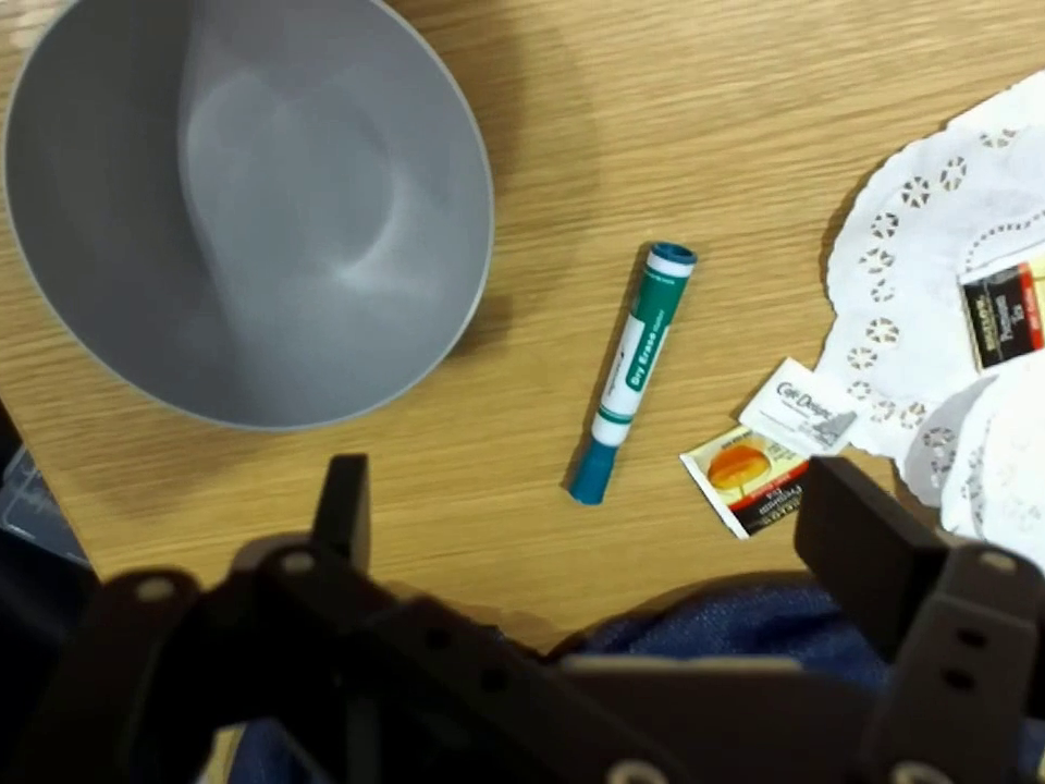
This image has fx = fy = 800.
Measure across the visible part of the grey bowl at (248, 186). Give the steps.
Actual span ≈ 16.3 cm
Opposite edges: (10, 214), (492, 214)
Span in pixels = 492 − 10 = 482 px
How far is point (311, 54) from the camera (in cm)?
30.1
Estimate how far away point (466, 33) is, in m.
0.306
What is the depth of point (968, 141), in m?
0.325
